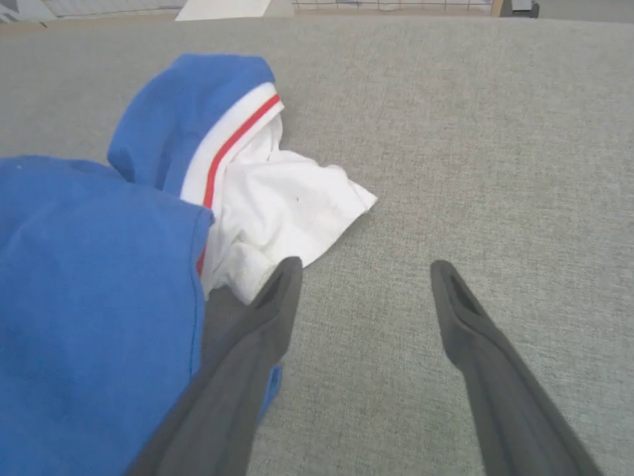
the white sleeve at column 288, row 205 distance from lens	18 cm.
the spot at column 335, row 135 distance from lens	20 cm.
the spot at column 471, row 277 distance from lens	15 cm.
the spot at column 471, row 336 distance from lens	8 cm.
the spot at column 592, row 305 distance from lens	13 cm.
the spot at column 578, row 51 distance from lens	19 cm.
